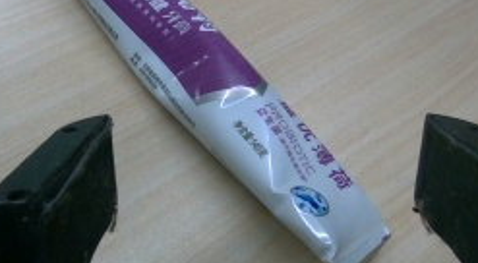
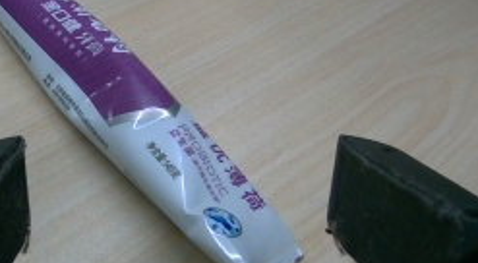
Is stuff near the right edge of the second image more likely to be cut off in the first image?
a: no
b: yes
b
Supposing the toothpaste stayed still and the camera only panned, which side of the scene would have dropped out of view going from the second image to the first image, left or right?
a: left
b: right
b
